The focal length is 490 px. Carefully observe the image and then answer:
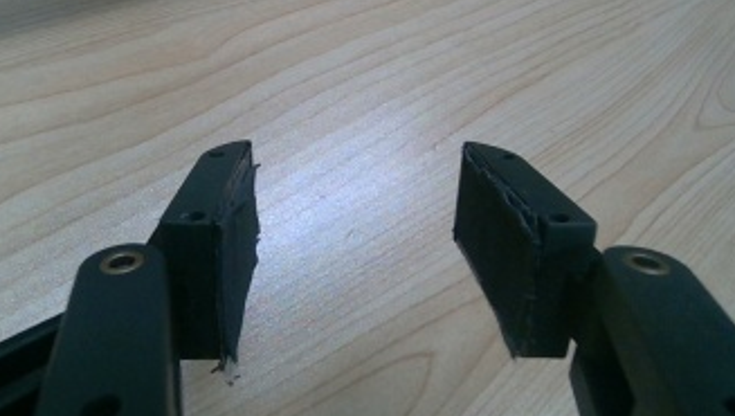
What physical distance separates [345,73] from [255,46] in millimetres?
34

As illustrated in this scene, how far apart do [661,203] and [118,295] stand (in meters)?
0.204

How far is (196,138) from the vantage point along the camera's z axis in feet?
0.485

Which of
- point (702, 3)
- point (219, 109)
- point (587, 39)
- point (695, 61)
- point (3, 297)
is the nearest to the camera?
point (3, 297)

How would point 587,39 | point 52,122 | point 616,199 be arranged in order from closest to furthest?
point 52,122, point 616,199, point 587,39

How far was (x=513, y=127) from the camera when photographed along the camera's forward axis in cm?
19.5

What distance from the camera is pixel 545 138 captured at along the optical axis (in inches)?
7.80

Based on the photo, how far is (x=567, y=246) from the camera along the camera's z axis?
8.0 centimetres

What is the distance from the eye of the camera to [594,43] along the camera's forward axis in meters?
0.240

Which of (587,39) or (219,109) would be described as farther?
(587,39)

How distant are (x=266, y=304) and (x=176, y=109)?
0.069m

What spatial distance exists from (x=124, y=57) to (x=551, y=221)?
14.1 centimetres

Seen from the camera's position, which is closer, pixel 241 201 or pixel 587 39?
pixel 241 201

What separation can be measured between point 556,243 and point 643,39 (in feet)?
0.744

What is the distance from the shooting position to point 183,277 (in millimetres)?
75

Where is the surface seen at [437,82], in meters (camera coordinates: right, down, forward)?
(0.027, -0.050, 0.194)

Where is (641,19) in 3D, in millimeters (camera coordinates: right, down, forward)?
(143, -100, 264)

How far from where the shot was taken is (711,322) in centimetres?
6.6

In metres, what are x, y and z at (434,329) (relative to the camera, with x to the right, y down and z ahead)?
(0.019, 0.035, 0.145)

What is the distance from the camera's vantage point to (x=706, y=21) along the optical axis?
28.4cm

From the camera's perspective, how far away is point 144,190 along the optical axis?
135mm

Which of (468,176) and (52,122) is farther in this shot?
(52,122)

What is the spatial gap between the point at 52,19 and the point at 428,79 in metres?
0.136
